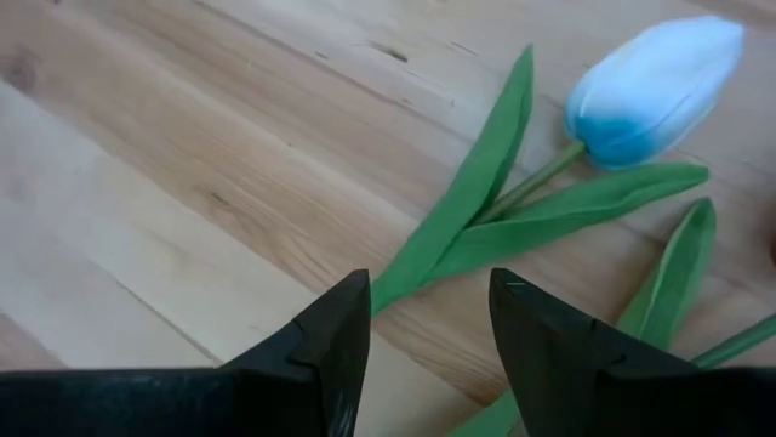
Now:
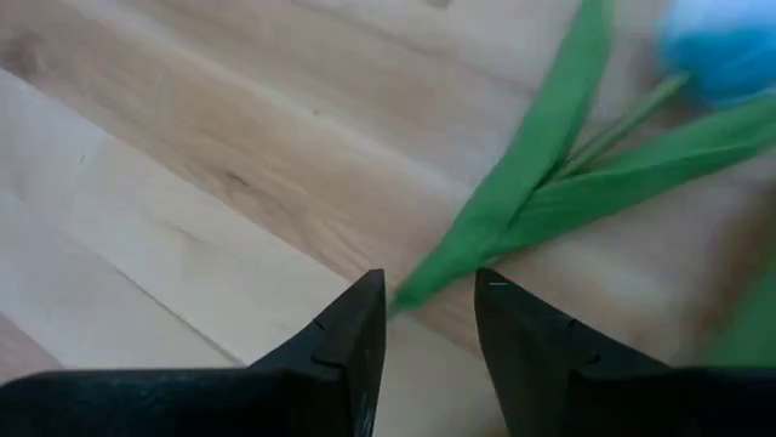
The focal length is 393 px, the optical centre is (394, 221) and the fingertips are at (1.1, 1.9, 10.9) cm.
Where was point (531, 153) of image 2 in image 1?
[462, 198]
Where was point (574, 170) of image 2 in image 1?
[496, 216]
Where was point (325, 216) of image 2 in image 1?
[293, 235]
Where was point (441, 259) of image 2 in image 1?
[390, 279]
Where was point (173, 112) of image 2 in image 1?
[163, 134]
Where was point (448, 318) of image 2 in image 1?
[395, 329]
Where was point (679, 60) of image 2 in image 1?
[577, 132]
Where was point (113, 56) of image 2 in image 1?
[109, 79]
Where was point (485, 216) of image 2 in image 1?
[427, 246]
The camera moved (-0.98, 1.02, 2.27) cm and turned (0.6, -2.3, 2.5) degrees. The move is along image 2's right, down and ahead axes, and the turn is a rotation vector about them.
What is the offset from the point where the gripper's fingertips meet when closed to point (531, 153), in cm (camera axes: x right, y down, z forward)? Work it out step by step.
Match in image 1: (462, 198)
Lens distortion: small
Without the rotation = (462, 198) rotated by (-0.6, 2.3, -2.5) degrees = (477, 199)
Shift in x = 477 - 531 = -54 px
Pixels from centre = 477 - 394 = 83 px
Depth = (focal length × move right - pixels from centre × move ahead) / shift = (393 × (-0.98) - 83 × 2.27) / (-54) = (-385.14 - 188.41) / (-54) = -573.55 / (-54) = 10.6 cm
Right of the camera = (x - centre x) × depth / focal length = (531 - 394) × 10.6 / 393 = 3.7 cm
Down from the camera = (y - centre y) × depth / focal length = (153 - 221) × 10.6 / 393 = -1.8 cm
Offset = (right, down, depth) - fingertips = (3.7, -1.8, 10.6) - (1.1, 1.9, 10.9) = (2.6, -3.7, -0.3) cm
Would closing now pinch that exact spot? no
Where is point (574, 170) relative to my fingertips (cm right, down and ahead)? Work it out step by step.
Match in image 1: (496, 216)
Lens distortion: small
Without the rotation = (496, 216) rotated by (-0.6, 2.3, -2.5) degrees = (513, 215)
Shift in x = 513 - 574 = -61 px
Pixels from centre = 513 - 394 = 119 px
Depth = (focal length × move right - pixels from centre × move ahead) / shift = (393 × (-0.98) - 119 × 2.27) / (-61) = (-385.14 - 270.13) / (-61) = -655.27 / (-61) = 10.7 cm
Right of the camera = (x - centre x) × depth / focal length = (574 - 394) × 10.7 / 393 = 4.9 cm
Down from the camera = (y - centre y) × depth / focal length = (170 - 221) × 10.7 / 393 = -1.4 cm
Offset = (right, down, depth) - fingertips = (4.9, -1.4, 10.7) - (1.1, 1.9, 10.9) = (3.8, -3.3, -0.2) cm
Would closing now pinch that exact spot? no
